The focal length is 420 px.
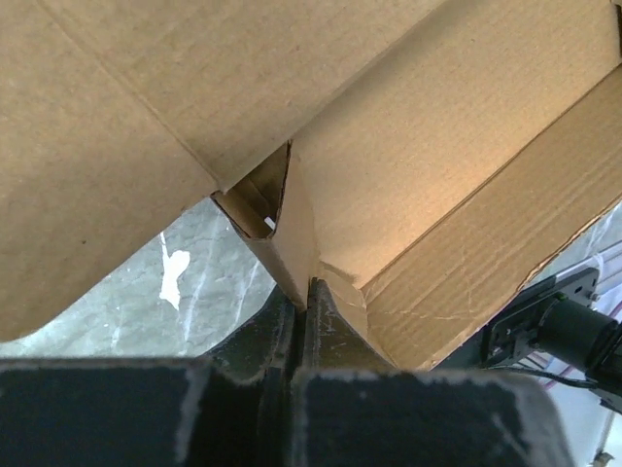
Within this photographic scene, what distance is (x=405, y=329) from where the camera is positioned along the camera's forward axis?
18.4cm

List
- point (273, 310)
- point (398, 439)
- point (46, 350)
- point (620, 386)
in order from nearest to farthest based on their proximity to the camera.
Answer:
point (398, 439)
point (273, 310)
point (46, 350)
point (620, 386)

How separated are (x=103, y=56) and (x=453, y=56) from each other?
125 millimetres

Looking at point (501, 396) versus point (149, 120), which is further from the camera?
point (149, 120)

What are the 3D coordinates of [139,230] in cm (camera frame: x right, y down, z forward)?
(-3.3, -0.1, 8.1)

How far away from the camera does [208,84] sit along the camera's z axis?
2.86 inches

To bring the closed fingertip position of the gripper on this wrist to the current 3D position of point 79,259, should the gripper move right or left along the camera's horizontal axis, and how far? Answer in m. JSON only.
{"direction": "left", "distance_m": 0.042}

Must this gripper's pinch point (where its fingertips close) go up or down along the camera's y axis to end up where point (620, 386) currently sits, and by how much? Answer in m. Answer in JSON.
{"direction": "down", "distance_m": 0.113}

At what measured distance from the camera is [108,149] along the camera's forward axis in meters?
0.072

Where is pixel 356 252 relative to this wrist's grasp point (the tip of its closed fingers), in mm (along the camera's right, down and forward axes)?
(20, -10, 30)

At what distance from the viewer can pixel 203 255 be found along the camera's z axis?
0.745 feet

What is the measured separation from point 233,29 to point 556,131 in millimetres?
162

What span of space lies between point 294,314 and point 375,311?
91 mm

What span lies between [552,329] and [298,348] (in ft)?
1.380

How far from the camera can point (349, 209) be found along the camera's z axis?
167 mm

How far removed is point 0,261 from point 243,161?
1.79 inches

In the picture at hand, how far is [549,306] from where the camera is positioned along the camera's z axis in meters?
0.425

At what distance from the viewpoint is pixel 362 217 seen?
171mm

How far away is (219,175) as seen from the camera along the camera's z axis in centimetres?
8.2

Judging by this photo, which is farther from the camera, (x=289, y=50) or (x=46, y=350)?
(x=46, y=350)

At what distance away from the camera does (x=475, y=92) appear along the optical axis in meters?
0.162

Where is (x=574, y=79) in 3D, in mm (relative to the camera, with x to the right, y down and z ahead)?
(114, -66, 176)

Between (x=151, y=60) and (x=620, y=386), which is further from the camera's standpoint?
(x=620, y=386)

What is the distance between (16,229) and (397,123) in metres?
0.124

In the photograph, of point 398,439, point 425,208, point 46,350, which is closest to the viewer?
point 398,439

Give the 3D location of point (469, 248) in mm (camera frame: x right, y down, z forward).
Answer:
(71, 7, 184)

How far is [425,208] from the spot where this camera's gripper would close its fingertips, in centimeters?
6.5
